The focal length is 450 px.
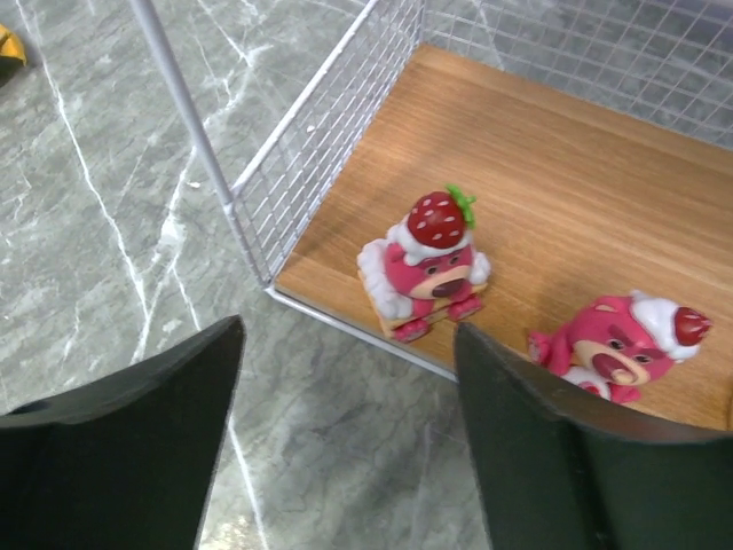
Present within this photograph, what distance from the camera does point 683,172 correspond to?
253 mm

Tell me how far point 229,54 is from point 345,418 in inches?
9.78

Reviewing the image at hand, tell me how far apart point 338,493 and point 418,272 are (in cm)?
10.4

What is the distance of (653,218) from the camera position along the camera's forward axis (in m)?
0.240

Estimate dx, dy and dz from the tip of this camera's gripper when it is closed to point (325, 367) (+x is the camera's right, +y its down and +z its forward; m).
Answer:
(-0.013, 0.025, 0.067)

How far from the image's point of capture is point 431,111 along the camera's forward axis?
26.6cm

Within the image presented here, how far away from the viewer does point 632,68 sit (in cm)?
29.9

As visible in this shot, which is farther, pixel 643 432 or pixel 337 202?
pixel 337 202

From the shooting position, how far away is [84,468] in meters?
0.068

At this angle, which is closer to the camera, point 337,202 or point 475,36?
point 337,202

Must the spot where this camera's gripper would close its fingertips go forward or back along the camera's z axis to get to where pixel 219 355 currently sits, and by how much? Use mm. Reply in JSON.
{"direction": "back", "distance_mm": 21}

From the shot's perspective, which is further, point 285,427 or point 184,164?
point 184,164

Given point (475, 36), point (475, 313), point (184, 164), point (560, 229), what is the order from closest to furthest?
point (475, 313)
point (560, 229)
point (184, 164)
point (475, 36)

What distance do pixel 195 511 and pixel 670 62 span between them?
37.8 centimetres

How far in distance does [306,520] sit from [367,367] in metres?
0.071

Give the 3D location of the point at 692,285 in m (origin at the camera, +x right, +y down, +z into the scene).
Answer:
(0.165, 0.004, 0.224)

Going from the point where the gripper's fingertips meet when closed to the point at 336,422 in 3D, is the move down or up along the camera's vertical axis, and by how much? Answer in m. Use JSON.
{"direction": "down", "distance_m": 0.049}

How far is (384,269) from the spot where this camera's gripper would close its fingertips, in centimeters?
4.1

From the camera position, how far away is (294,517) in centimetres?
19.0

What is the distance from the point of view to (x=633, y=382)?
163 millimetres

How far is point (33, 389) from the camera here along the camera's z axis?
21.0cm

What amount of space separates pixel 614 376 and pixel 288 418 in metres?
0.137

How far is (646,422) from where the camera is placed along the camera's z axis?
7.0 centimetres

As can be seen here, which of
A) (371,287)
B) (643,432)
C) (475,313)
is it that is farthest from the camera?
(475,313)

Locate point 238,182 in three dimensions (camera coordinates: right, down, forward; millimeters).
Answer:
(-44, -33, 157)

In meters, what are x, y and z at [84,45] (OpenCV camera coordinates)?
(-0.190, -0.158, 0.300)

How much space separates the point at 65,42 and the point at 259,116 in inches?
5.92
